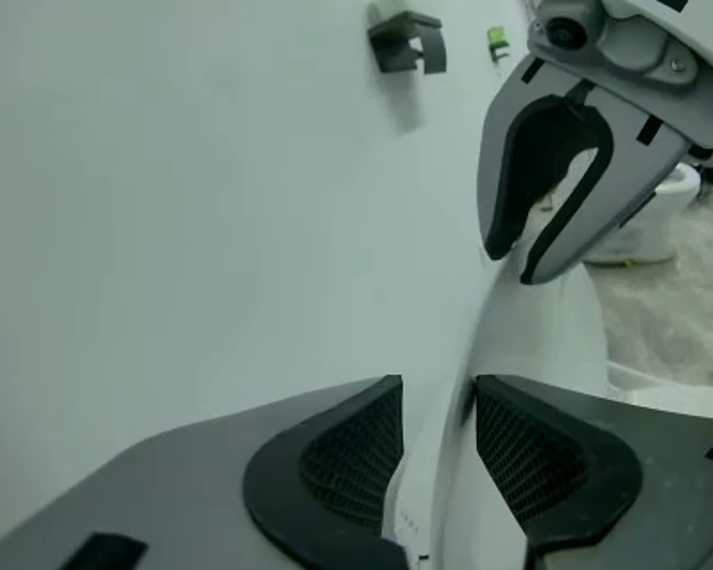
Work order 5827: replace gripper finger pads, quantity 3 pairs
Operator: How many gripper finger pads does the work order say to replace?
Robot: 3 pairs
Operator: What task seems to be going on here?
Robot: Two grippers seem to be handling a thin white item together.
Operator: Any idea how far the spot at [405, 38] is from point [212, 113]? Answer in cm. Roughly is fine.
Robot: ~41cm
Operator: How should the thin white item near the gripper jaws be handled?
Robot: Gently, by its edge, without creasing it
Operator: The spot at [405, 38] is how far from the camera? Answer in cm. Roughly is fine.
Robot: ~41cm
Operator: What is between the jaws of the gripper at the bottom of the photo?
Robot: A thin, white, sheet-like item
